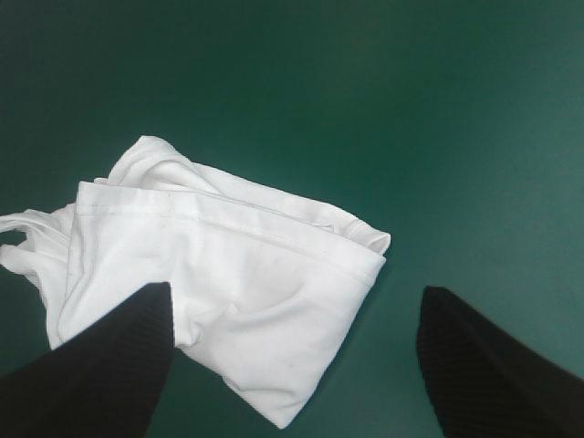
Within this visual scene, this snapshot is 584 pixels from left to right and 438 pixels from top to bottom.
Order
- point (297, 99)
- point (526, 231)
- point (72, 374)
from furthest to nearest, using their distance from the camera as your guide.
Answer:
point (297, 99) → point (526, 231) → point (72, 374)

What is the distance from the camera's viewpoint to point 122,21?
1.537 ft

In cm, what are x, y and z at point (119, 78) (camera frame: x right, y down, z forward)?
(-17.0, -11.9, 44.9)

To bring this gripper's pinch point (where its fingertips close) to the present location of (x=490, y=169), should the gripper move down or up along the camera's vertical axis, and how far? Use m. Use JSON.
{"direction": "up", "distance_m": 0.051}

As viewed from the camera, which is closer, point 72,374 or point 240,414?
point 72,374

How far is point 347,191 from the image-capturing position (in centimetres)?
33.3

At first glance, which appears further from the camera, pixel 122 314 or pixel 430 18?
pixel 430 18

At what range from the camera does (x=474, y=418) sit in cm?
9.0

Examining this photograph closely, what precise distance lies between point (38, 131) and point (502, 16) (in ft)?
1.447

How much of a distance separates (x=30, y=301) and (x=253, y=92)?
0.281 meters

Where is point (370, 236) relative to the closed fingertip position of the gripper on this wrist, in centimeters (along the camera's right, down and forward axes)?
(5.1, -0.6, 17.8)

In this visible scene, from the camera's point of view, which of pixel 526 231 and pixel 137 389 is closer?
pixel 137 389

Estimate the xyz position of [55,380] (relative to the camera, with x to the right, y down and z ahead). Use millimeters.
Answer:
(-38, 30, 74)

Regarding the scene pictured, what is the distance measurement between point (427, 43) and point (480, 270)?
17.4cm

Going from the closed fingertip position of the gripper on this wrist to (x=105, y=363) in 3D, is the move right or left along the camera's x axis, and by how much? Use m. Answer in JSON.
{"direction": "left", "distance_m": 0.035}

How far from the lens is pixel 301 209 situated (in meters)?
0.317

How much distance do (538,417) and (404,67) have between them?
0.313 meters

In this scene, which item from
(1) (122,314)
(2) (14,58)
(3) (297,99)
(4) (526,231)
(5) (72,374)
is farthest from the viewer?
(2) (14,58)

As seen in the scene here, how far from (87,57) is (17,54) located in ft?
0.351

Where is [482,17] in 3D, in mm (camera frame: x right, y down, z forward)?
(141, -133, 335)

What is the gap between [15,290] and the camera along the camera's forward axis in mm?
429

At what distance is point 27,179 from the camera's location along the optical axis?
0.457m

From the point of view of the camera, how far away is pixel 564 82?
302 mm

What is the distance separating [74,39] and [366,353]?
434 millimetres

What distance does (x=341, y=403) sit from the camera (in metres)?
0.304

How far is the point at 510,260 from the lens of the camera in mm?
286

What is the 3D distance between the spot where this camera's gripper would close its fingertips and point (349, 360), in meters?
0.205
